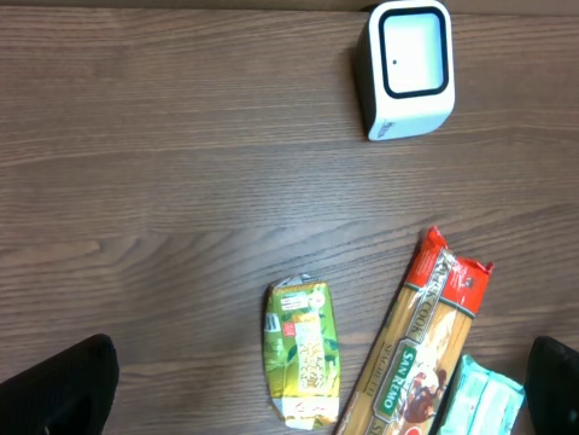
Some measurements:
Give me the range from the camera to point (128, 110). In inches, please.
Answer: 17 inches
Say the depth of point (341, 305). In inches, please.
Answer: 16 inches
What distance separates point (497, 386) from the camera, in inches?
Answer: 15 inches
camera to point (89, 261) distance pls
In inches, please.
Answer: 16 inches
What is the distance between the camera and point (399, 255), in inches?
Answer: 17 inches
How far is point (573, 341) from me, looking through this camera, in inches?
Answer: 17 inches
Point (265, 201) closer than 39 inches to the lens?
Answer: yes
